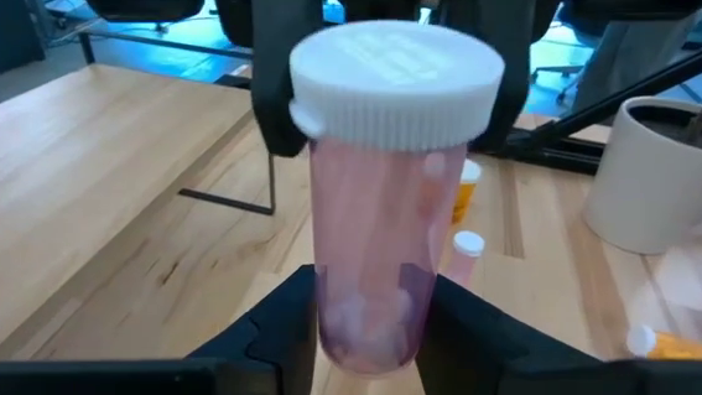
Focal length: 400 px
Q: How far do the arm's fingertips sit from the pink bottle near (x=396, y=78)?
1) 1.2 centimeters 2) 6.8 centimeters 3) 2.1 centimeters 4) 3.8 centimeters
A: 2
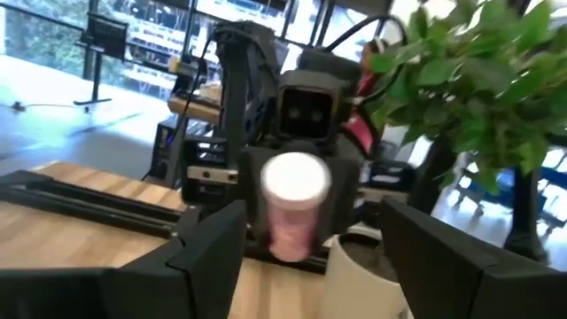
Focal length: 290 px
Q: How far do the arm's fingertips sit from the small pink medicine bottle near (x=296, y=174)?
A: 1.7 centimeters
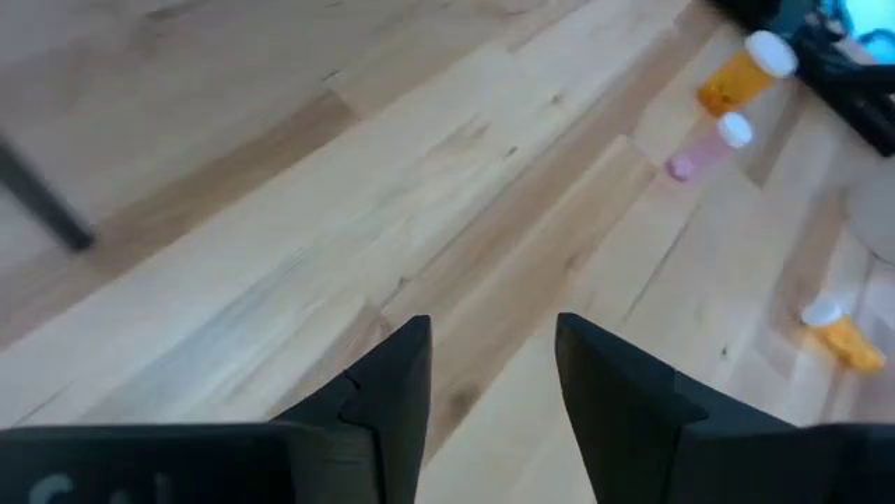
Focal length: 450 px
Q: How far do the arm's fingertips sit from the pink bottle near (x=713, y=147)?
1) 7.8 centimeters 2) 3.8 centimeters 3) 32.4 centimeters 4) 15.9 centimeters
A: 3
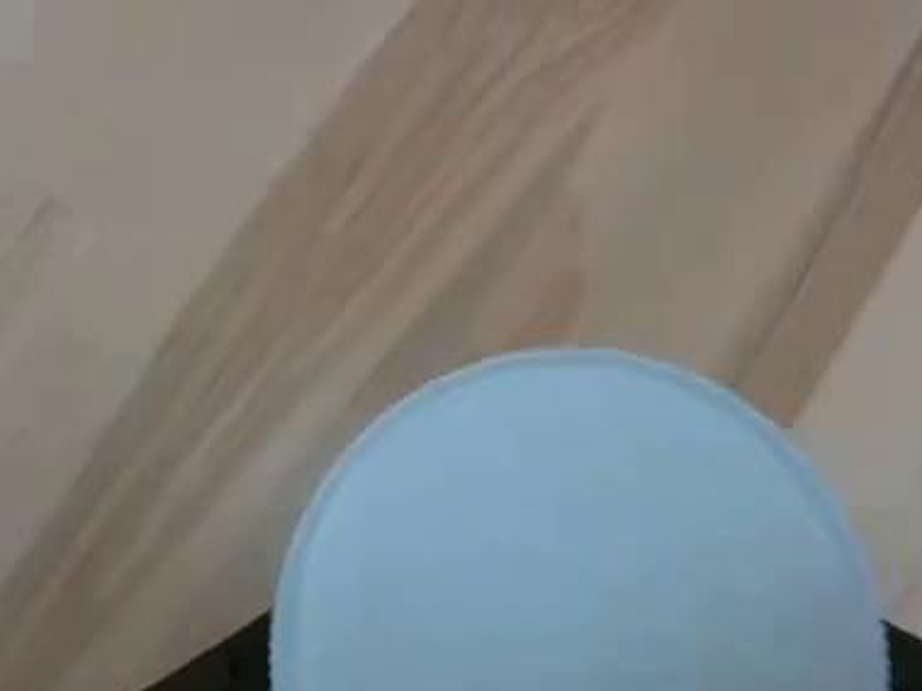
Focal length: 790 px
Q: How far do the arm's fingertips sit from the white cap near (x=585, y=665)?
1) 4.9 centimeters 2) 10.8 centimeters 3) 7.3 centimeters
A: 1
